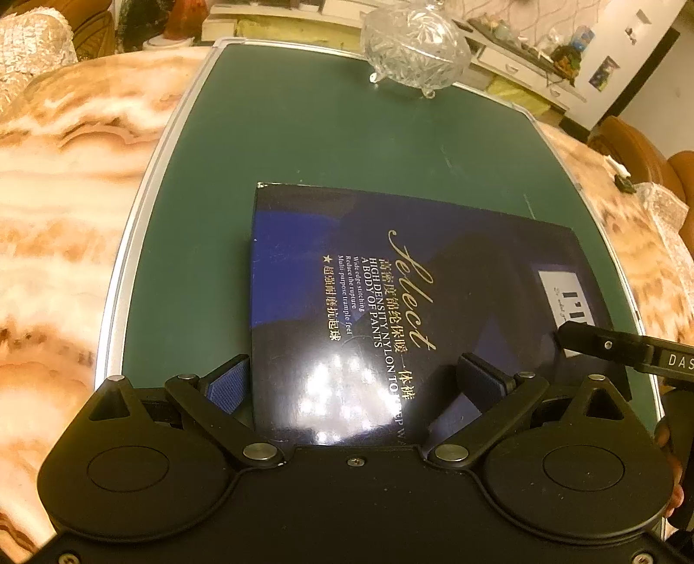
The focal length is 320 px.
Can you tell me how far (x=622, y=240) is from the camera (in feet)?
1.428

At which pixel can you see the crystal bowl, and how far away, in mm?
[417, 48], 304 mm

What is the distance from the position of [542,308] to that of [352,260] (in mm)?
124

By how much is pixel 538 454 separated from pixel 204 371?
0.165 meters

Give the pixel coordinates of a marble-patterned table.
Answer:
(65, 182)

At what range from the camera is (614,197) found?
20.69 inches

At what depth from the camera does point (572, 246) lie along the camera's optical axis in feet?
0.724

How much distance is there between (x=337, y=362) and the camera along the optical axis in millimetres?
131

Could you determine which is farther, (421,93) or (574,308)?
(421,93)

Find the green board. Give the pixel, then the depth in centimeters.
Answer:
(304, 143), 27.3 centimeters

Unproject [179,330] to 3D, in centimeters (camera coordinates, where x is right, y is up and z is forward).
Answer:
(-10.3, -3.0, 16.9)

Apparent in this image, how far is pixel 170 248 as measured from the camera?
19.0 centimetres

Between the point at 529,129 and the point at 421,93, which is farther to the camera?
the point at 529,129

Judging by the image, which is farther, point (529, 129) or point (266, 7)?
point (266, 7)

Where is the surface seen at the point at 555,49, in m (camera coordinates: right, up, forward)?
(1.422, 1.629, 1.526)

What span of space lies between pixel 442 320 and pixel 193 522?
5.38 inches

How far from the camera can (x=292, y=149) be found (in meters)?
0.265

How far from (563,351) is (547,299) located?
0.036 m

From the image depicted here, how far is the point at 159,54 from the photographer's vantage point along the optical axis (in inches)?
12.80

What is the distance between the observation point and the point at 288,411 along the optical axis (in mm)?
116
